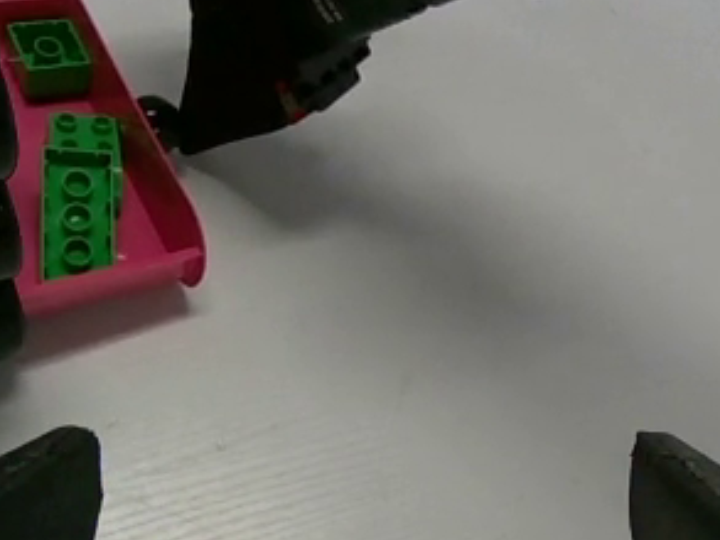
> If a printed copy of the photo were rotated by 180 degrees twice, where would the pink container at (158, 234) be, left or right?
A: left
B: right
A
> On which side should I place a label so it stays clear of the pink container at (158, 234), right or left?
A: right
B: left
A
